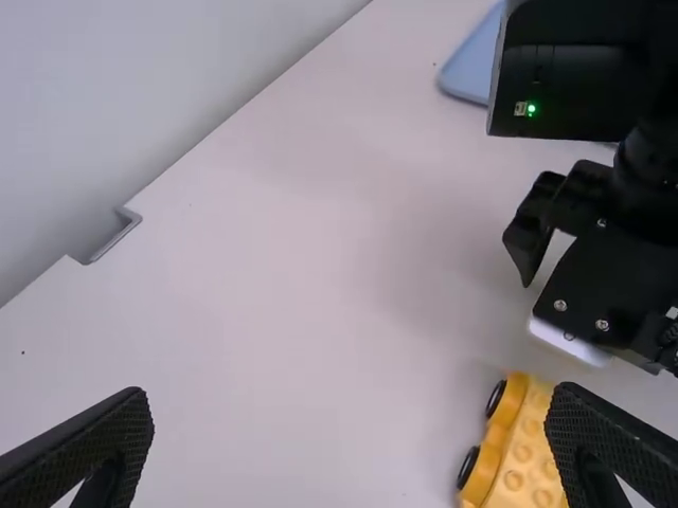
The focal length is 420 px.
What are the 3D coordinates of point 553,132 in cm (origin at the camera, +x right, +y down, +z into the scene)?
(9.0, -5.5, 17.9)

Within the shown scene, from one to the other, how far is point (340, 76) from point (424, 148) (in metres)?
0.168

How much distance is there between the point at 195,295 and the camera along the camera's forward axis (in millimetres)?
339

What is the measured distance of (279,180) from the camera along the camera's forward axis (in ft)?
1.359

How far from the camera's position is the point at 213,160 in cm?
43.6

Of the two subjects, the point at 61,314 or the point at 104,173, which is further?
the point at 104,173

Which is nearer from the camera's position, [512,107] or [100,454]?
[100,454]

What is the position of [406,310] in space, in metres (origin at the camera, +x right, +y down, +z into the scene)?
(0.046, 0.041, 0.325)

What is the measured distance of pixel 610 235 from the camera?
0.217 meters

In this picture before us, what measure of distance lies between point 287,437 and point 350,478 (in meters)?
0.048

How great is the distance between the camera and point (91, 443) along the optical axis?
0.074 meters

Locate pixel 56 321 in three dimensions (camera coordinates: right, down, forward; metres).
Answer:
(-0.234, 0.051, 0.329)

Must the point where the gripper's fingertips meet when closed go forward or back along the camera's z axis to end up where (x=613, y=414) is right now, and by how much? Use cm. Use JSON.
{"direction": "back", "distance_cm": 2.0}

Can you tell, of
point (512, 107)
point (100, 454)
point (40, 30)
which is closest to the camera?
point (100, 454)

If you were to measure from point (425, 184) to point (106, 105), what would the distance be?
302 mm

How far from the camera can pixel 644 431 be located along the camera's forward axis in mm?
69

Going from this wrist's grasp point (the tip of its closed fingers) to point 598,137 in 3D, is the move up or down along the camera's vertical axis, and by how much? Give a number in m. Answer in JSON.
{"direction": "up", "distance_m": 0.086}

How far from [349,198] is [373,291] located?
10.6cm

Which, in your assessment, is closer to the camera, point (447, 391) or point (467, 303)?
point (447, 391)

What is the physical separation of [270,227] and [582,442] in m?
0.327

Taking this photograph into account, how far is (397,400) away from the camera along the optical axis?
0.285m

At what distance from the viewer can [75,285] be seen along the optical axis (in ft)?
1.146

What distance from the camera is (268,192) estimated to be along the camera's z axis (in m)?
0.406

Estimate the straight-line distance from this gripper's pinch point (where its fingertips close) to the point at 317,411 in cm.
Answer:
20.1

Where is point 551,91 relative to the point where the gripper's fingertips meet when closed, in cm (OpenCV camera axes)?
(8.2, -10.2, 7.1)

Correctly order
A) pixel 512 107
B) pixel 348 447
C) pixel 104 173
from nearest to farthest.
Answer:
1. pixel 512 107
2. pixel 348 447
3. pixel 104 173

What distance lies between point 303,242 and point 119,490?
0.957ft
